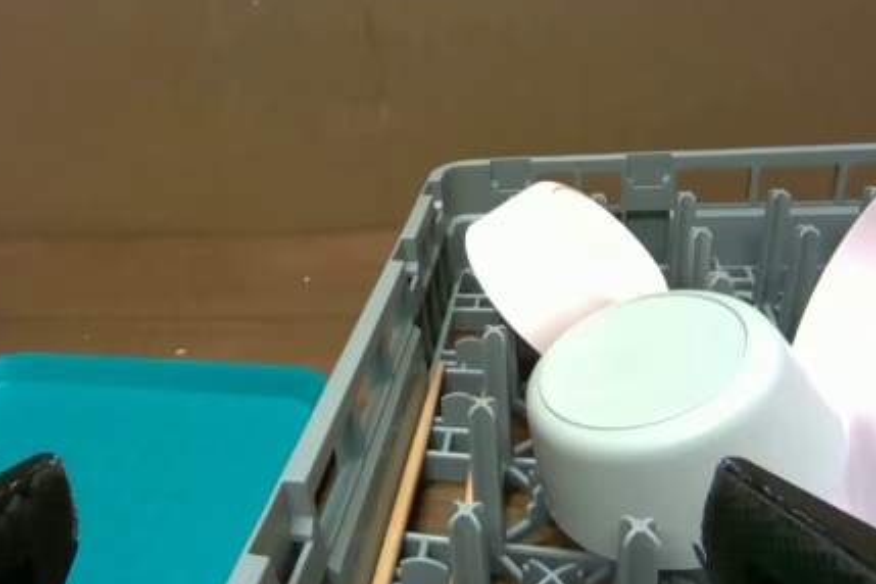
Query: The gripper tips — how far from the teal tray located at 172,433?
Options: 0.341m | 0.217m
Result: 0.341m
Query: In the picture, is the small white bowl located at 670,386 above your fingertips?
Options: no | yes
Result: yes
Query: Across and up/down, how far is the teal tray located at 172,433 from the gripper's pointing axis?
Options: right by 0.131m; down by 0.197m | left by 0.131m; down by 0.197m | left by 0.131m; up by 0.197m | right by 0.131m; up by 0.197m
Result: left by 0.131m; down by 0.197m
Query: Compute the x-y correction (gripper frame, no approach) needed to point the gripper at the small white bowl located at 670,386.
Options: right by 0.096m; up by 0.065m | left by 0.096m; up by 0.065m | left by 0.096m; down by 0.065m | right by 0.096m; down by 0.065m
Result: right by 0.096m; down by 0.065m
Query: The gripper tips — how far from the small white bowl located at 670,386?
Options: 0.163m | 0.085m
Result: 0.163m
